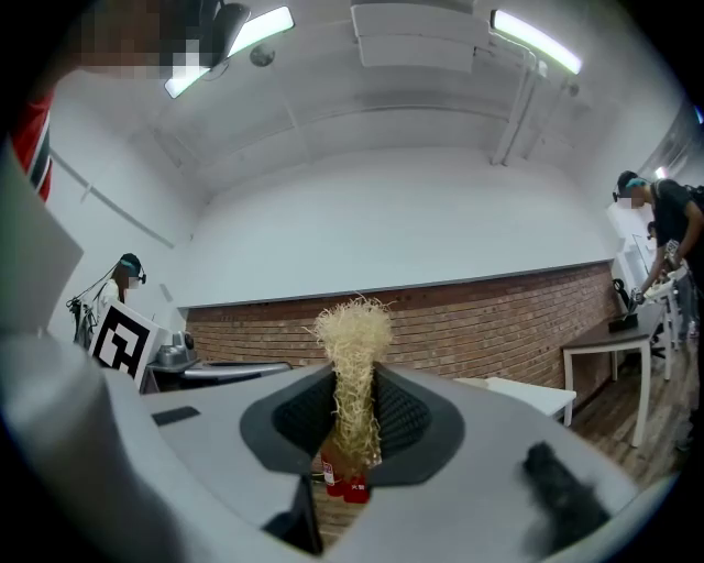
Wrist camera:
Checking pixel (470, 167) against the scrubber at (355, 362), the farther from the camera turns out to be pixel (470, 167).
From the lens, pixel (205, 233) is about 1.7 m away.
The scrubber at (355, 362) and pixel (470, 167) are 2.2 m apart.
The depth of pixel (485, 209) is 1.2 m.
